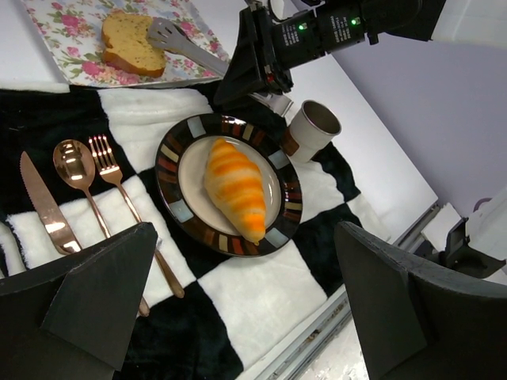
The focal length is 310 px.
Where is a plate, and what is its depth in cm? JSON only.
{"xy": [184, 150], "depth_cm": 41.7}
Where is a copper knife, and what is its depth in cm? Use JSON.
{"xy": [57, 226], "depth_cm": 30.3}
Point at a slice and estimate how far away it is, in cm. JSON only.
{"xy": [129, 51], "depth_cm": 44.8}
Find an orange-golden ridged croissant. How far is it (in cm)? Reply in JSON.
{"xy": [233, 180], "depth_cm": 38.7}
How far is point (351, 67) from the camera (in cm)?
82.4
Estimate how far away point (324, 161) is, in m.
0.562
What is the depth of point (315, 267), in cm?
44.9
